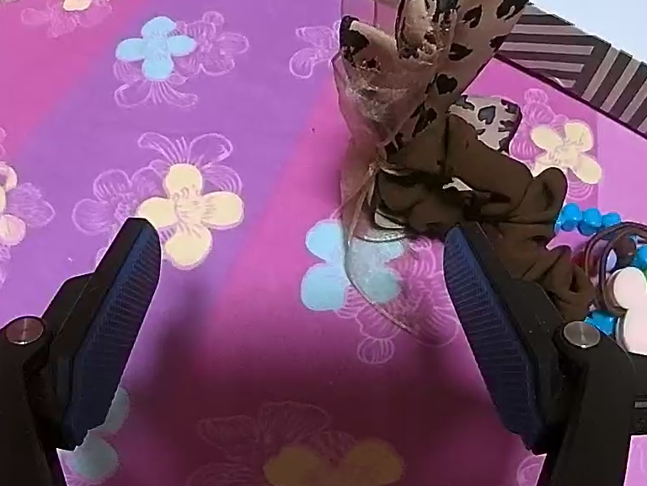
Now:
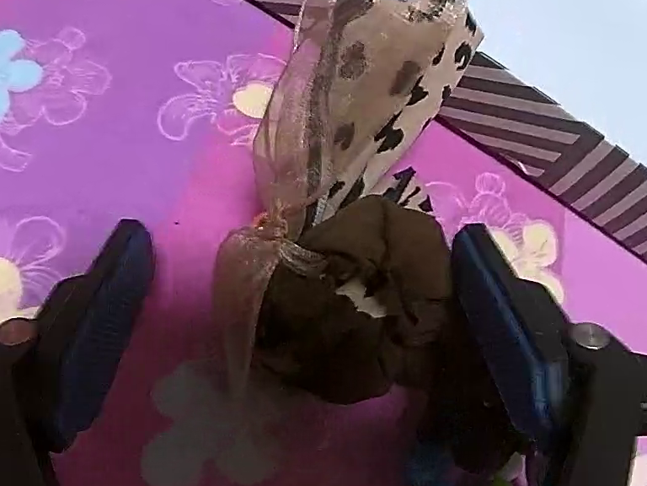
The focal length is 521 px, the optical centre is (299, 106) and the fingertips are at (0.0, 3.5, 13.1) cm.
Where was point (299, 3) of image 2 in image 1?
out of view
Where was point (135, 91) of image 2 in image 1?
[267, 50]
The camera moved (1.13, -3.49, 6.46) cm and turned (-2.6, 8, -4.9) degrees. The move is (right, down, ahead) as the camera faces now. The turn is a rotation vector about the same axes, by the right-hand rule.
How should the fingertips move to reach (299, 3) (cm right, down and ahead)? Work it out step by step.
Match in image 1: out of view, so can't triangulate
Depth ≈ 19.3 cm
Right of the camera = (x - centre x) * depth / focal length = (299 - 299) * 19.3 / 521 = 0.0 cm
Down from the camera = (y - centre y) * depth / focal length = (3 - 106) * 19.3 / 521 = -3.8 cm
Offset = (right, down, depth) - fingertips = (0.0, -3.8, 19.3) - (0.0, 3.5, 13.1) = (0.0, -7.3, 6.2) cm
Between the fingers? no
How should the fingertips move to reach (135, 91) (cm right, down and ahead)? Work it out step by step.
Match in image 1: (267, 50)
Lens distortion: small
Corrected for the turn = (267, 50) rotated by (2.6, -8, 4.9) degrees = (199, 19)
Shift in y = 19 - 91 = -72 px
Pixels from centre = 19 - 106 = -87 px
Depth = (focal length * move down - pixels from centre * move ahead) / shift = (521 * (-3.49) - (-87) * 6.46) / (-72) = (-1818.29 - (-562.02)) / (-72) = -1256.27 / (-72) = 17.4 cm
Right of the camera ≈ -5.7 cm
Down from the camera ≈ -0.5 cm
Offset = (right, down, depth) - fingertips = (-5.7, -0.5, 17.4) - (0.0, 3.5, 13.1) = (-5.7, -4.0, 4.3) cm
Between the fingers? no
